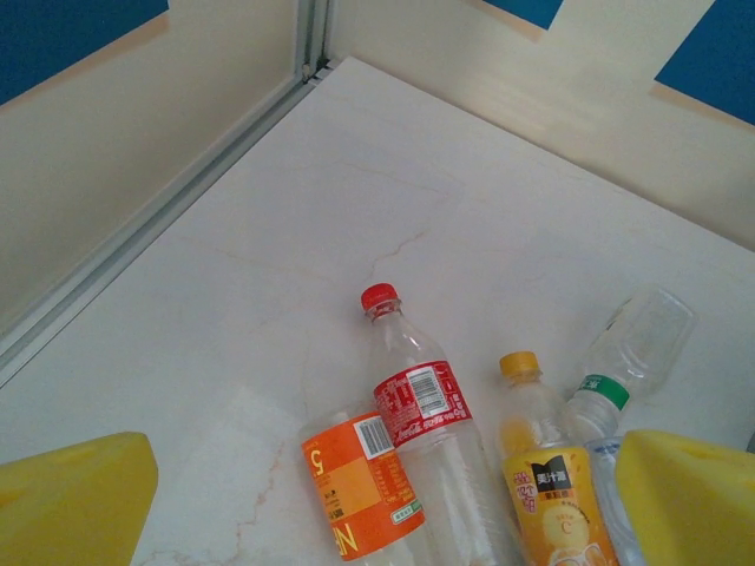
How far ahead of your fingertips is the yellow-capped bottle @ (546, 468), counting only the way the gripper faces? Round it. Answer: 16 cm
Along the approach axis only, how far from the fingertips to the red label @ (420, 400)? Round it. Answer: 18 cm
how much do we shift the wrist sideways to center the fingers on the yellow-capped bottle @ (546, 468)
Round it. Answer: right 11 cm
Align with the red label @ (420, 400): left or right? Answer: right
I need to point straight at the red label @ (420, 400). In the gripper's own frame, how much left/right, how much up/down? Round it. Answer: right 3 cm and down 14 cm
